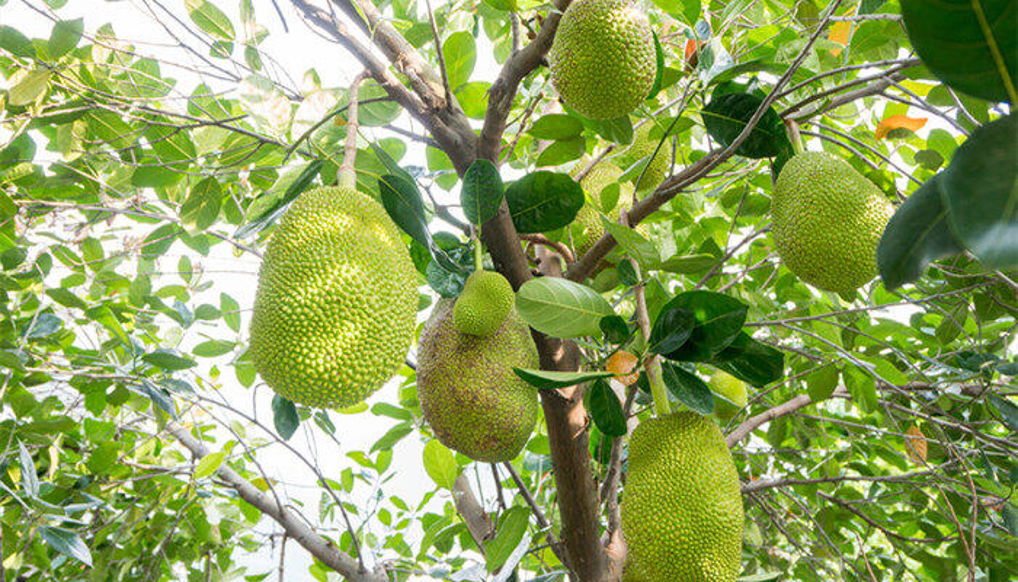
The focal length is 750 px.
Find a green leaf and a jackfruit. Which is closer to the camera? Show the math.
Green leaf: at (985, 194), depth ≈ 49.9 cm
Jackfruit: at (332, 301), depth ≈ 118.7 cm
Compare the depths: 49.9 < 118.7
Closer: green leaf
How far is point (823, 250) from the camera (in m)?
1.37
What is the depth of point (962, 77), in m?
0.53
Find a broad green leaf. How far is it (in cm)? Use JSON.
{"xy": [915, 236], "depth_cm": 64.1}
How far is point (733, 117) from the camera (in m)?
1.46
